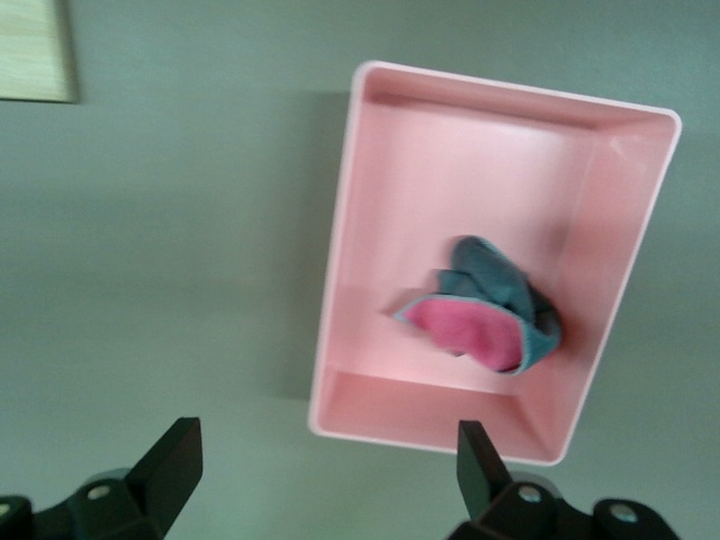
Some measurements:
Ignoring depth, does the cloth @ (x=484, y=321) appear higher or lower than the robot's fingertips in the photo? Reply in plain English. The cloth @ (x=484, y=321) is higher in the photo.
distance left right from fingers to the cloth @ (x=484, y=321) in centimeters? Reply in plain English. 12.7 cm right or so.
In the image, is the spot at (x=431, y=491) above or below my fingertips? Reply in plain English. In the image, the spot at (x=431, y=491) is below the fingertips.
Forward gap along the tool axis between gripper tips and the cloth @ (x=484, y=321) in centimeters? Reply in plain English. Roughly 24.3 cm ahead of the tips.
